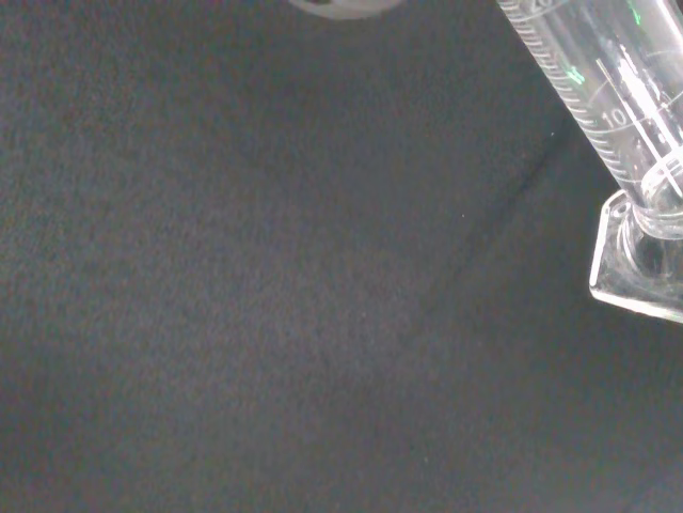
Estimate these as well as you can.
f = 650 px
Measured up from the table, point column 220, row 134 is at 0.0 cm.
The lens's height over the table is 27.5 cm.
